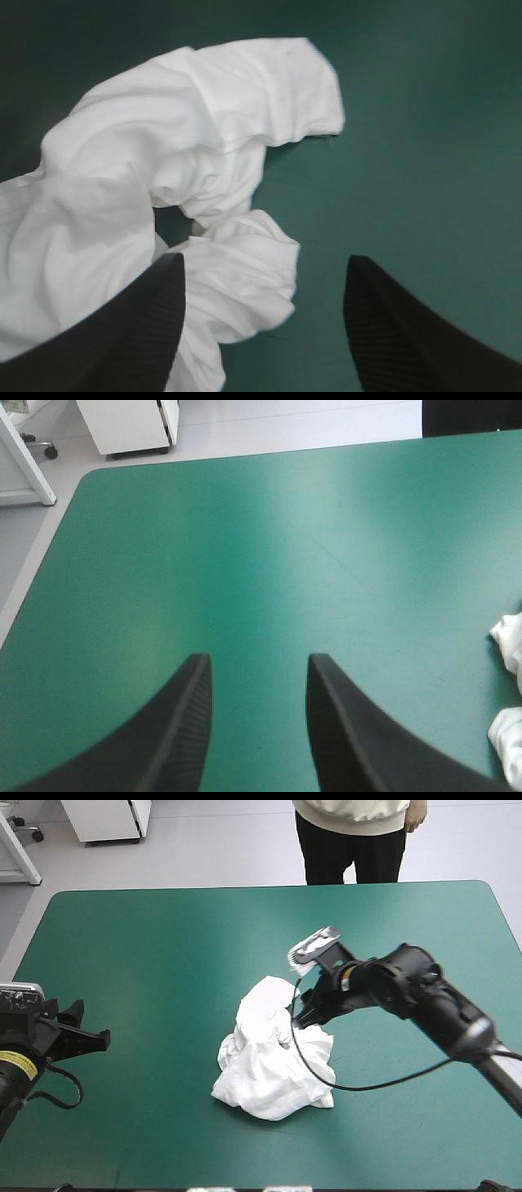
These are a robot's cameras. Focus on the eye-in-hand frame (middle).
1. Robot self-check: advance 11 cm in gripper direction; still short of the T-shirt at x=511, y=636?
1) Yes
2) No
1
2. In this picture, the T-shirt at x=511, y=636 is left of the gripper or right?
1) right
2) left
1
